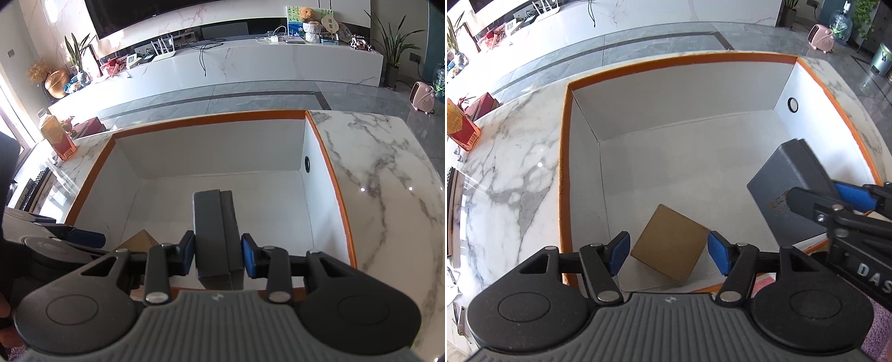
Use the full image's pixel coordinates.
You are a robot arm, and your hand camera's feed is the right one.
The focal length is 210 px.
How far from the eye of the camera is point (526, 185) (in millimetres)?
238

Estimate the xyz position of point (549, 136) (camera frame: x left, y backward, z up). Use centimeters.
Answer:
(18.4, -26.2, 8.9)

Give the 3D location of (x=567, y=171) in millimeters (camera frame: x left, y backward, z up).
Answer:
(77, -139, 17)

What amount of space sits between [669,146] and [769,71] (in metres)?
0.15

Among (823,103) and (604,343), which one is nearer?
(604,343)

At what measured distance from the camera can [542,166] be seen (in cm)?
24.6

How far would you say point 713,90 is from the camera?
0.671 ft

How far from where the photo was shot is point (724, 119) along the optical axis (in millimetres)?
250

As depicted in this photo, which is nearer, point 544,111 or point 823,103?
point 823,103

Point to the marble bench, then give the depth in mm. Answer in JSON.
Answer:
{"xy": [510, 172], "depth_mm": 246}

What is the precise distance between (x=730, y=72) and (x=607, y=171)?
17.8cm

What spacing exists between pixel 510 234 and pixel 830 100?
41.4 centimetres

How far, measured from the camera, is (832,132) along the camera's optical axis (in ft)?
0.53

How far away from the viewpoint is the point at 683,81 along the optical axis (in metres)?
0.19

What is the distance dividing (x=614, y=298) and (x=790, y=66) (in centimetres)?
26.4

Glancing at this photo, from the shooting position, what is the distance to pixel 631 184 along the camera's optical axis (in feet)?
0.75

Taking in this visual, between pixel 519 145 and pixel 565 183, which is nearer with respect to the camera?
pixel 565 183

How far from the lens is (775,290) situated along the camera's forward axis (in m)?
0.06
